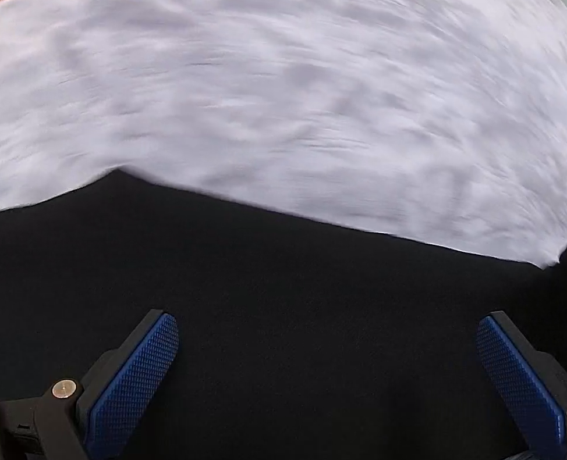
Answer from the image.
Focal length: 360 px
1. Locate a lilac bedspread and estimate the distance from the camera (cm). Return JSON.
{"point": [294, 63], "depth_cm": 25}
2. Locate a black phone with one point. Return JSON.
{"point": null}
3. How far does the camera sit from point <443, 53>, in cm? Roughly is fine. Return JSON.
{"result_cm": 31}
4. How far is point <275, 108> from me, looking through this camera, in cm? Roughly is fine. Return JSON.
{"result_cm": 23}
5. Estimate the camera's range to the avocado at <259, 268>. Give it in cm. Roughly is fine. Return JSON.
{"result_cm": null}
